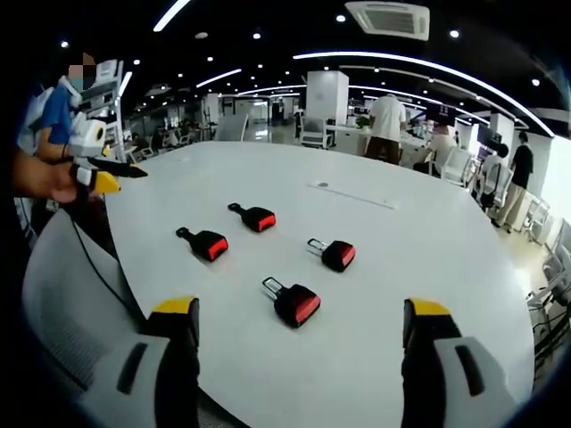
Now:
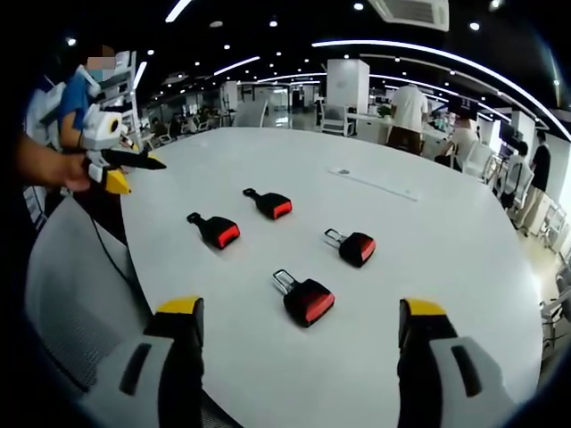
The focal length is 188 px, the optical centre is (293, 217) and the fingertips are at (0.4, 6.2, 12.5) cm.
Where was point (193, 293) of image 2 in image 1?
[188, 295]
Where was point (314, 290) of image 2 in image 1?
[301, 294]
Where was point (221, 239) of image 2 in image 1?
[211, 252]
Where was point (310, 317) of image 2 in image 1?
[300, 318]
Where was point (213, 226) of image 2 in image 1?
[203, 240]
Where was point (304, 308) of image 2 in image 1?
[293, 310]
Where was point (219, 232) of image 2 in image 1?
[209, 245]
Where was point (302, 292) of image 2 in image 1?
[291, 297]
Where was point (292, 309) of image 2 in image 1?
[282, 312]
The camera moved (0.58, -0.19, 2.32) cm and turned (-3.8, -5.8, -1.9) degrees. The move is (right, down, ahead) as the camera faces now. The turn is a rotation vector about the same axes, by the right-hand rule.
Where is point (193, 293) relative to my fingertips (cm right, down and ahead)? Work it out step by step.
Same point in image 1: (188, 295)
Lens distortion: too large to triangulate
Depth ≈ 22.8 cm
Right of the camera ≈ -14.5 cm
Down from the camera ≈ 11.0 cm
Offset = (right, down, depth) - fingertips = (-14.5, 11.0, 22.8) - (0.4, 6.2, 12.5) = (-14.9, 4.8, 10.3) cm
Would the fingertips close on that exact spot? no
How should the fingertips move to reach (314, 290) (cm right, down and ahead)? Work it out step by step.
Same point in image 1: (301, 294)
Lens distortion: small
Corrected for the turn = (301, 294) rotated by (3.8, 5.8, 1.9) degrees = (317, 281)
Shift in y = 281 - 290 = -9 px, too small to triangulate
Depth ≈ 21.4 cm
Right of the camera ≈ 2.5 cm
Down from the camera ≈ 8.7 cm
Offset = (right, down, depth) - fingertips = (2.5, 8.7, 21.4) - (0.4, 6.2, 12.5) = (2.1, 2.5, 8.9) cm
Would the fingertips close on that exact spot? no
